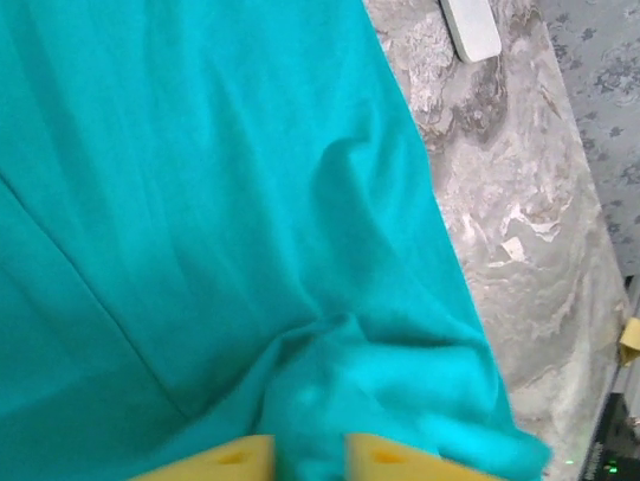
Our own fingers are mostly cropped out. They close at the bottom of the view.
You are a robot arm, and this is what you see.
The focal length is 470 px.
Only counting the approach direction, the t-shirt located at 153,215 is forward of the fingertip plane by 3.2 in.
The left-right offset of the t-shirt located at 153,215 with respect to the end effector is 2.1 in left.
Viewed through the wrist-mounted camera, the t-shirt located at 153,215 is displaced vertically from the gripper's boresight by 1.0 in up.
